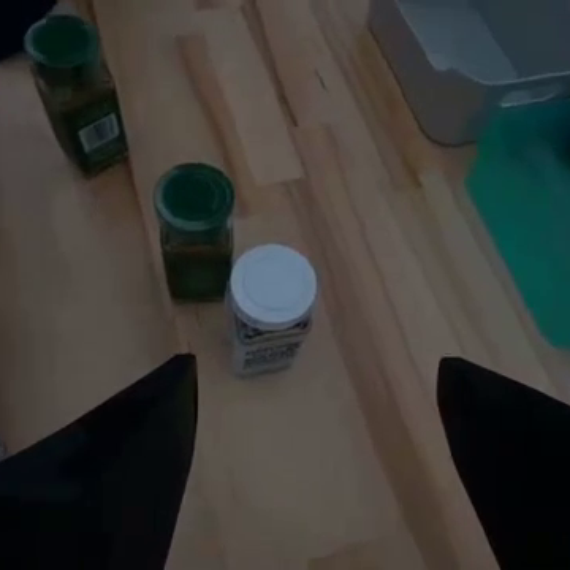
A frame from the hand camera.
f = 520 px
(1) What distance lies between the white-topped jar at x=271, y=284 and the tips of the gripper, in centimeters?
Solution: roughly 15.9 centimeters
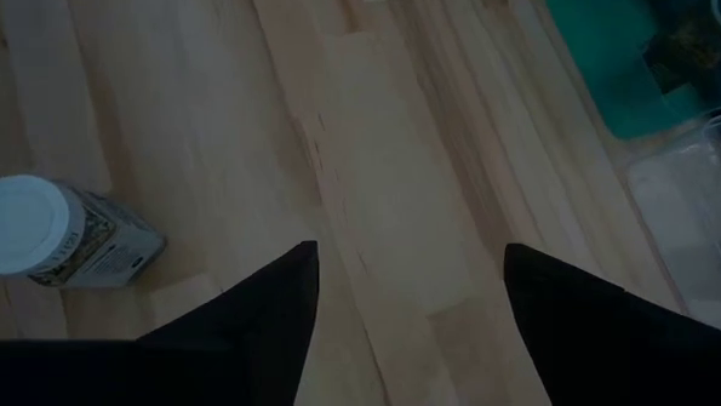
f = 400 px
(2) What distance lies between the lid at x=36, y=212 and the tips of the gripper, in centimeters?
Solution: roughly 17.6 centimeters
